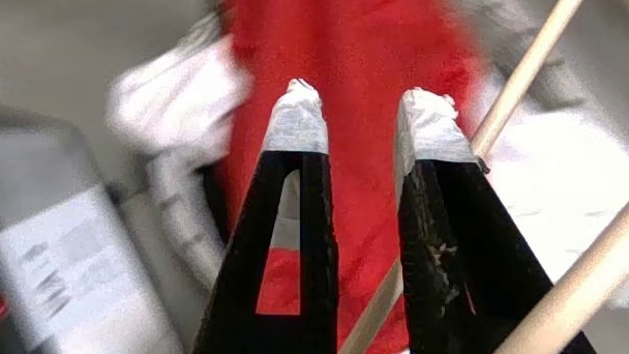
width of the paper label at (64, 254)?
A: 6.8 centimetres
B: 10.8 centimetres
B
